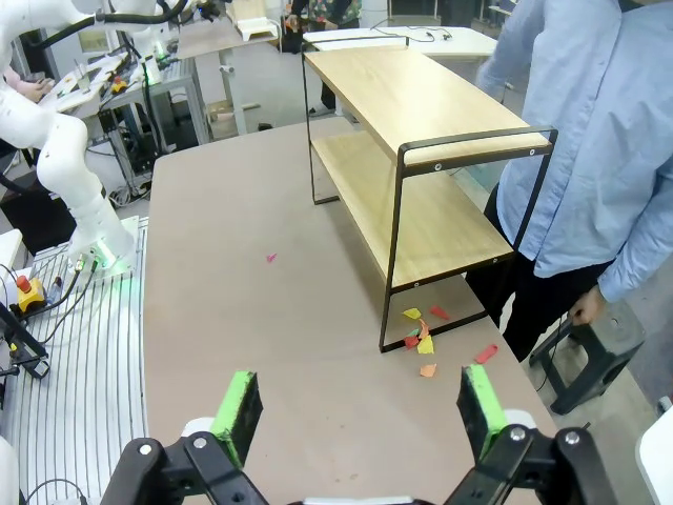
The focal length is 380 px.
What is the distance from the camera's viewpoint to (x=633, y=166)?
1.484 feet

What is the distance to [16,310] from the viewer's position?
2.564 feet

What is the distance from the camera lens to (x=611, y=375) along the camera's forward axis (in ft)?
3.702

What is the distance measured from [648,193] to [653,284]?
6.165 ft

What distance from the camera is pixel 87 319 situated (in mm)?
809

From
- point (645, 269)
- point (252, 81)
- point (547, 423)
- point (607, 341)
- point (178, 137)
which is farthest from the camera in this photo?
point (252, 81)

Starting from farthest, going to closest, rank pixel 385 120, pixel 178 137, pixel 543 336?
pixel 178 137
pixel 543 336
pixel 385 120

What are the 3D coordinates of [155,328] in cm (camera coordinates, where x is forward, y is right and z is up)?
(63.2, -33.0, -12.2)

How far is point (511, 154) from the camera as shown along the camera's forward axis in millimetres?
367

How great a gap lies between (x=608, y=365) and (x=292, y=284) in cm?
110.1

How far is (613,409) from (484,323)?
3.900ft

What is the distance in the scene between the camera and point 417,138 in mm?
373

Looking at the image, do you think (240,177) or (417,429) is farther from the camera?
(240,177)

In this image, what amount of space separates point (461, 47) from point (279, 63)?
9.386 feet

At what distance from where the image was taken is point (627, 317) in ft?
3.558

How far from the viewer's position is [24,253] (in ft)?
6.668

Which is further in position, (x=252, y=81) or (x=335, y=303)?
(x=252, y=81)

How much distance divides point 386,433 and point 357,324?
194 mm

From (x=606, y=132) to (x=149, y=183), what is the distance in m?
2.622

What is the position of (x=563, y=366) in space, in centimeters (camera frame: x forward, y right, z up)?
(133.4, 94.2, -43.5)

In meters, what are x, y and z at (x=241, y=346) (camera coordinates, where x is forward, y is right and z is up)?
(0.606, -0.157, -0.141)

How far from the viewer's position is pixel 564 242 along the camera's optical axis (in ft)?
2.053

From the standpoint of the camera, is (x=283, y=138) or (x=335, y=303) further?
(x=283, y=138)
